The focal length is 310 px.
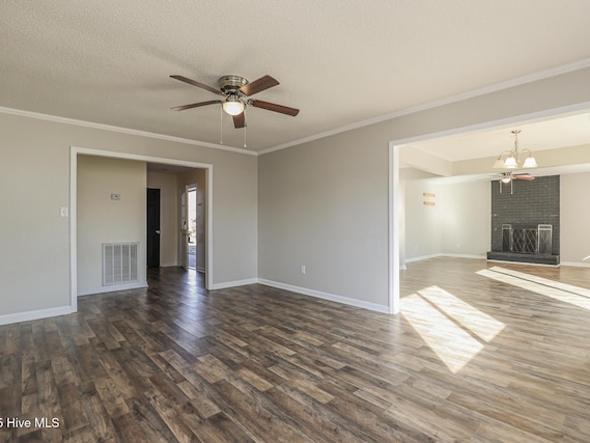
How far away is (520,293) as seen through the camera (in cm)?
519

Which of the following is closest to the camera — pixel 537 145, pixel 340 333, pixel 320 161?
pixel 340 333

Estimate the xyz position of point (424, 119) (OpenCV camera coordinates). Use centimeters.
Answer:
(154, -121, 369)

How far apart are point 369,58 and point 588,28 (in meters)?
1.52

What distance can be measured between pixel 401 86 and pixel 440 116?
0.72 meters

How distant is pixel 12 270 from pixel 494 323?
5.81m

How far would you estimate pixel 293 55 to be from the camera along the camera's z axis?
2559 millimetres

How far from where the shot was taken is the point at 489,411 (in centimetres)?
198

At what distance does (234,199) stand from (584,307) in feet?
18.4

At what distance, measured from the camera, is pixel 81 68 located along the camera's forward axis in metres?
2.77

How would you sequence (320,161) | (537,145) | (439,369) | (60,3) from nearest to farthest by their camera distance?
(60,3), (439,369), (320,161), (537,145)

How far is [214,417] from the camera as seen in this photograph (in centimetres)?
194

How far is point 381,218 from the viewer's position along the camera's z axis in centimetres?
416

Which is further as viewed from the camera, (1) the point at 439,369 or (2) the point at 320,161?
(2) the point at 320,161

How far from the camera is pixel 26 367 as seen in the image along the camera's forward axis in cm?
262

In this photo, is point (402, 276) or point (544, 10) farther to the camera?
point (402, 276)

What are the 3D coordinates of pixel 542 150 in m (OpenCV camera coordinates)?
(5.12, -1.46, 6.41)

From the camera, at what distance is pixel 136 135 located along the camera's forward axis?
15.5 ft

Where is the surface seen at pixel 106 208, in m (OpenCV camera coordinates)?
(-3.32, -0.24, 5.49)

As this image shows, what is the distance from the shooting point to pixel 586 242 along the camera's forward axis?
803 centimetres

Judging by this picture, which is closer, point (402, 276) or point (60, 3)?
point (60, 3)

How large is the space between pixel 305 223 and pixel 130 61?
3364mm

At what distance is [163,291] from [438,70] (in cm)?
516
